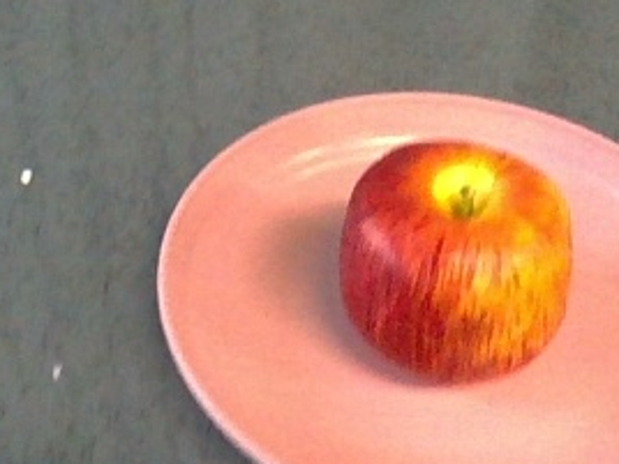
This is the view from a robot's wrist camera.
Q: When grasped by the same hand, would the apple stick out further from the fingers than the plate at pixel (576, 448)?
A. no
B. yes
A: A.
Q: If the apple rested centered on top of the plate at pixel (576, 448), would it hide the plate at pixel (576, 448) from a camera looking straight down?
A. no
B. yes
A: A.
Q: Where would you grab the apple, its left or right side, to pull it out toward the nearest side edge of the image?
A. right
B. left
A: A.
